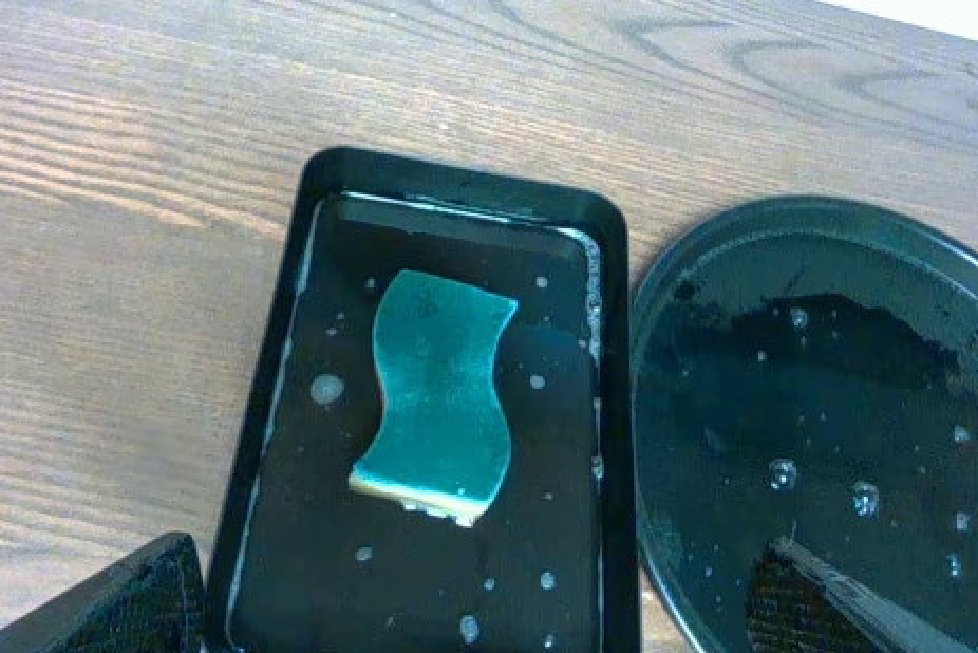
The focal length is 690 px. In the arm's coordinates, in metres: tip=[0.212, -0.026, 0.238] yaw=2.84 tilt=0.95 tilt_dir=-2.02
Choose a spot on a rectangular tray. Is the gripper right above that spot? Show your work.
Rectangular tray: pixel (326, 616)
Spot straight below the gripper: (361, 650)
Gap right in the image ≈ -0.017 m
Gap up in the image ≈ 0.014 m
Image right, in the arm's axes = (cos(yaw), sin(yaw)) = (cos(2.84), sin(2.84)) = (-0.955, 0.297)
Image up, in the arm's axes = (-sin(yaw), cos(yaw)) = (-0.297, -0.955)
Move = gap right * image right + gap up * image up = -0.017 * (-0.955, 0.297) + 0.014 * (-0.297, -0.955) = (0.012, -0.018) m
Goal = tip + move = (0.212, -0.026) + (0.012, -0.018) = (0.224, -0.044) m
Length of the move = sqrt(0.012^2 + (-0.018)^2) = 0.022 m
Lined up (within 0.02 m)? 0.022 >= 0.02, so no
